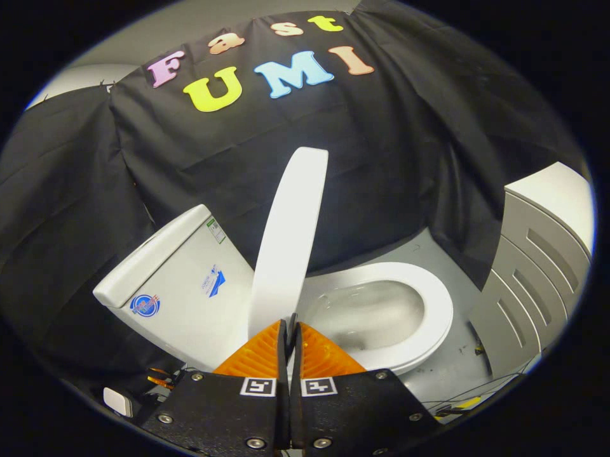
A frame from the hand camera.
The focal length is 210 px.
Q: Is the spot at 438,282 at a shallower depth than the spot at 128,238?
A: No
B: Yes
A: B
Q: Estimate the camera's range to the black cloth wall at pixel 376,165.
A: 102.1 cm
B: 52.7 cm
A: A
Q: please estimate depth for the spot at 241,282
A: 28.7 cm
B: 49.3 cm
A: B
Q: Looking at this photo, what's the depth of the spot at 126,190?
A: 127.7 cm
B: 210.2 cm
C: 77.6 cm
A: C
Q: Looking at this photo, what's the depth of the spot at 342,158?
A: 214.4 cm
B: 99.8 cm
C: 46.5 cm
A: B
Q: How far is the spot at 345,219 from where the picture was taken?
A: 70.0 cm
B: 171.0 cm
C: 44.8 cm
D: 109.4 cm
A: D
